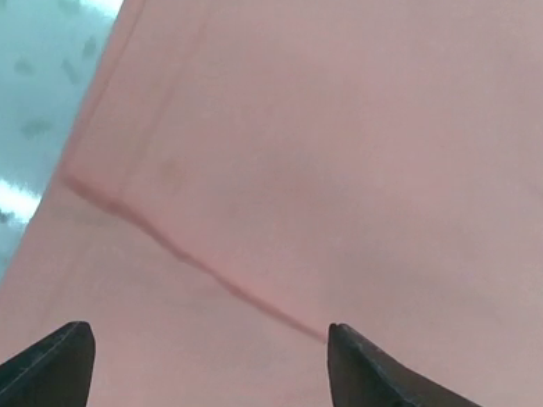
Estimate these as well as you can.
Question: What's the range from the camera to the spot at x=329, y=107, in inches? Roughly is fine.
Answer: 10

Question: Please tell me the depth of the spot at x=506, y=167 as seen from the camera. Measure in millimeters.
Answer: 258

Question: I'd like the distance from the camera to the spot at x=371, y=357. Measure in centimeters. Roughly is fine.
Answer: 11

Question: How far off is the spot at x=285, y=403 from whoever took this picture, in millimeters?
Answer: 266

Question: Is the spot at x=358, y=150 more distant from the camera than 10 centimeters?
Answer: yes

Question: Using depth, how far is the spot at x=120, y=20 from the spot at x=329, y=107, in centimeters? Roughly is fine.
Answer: 10

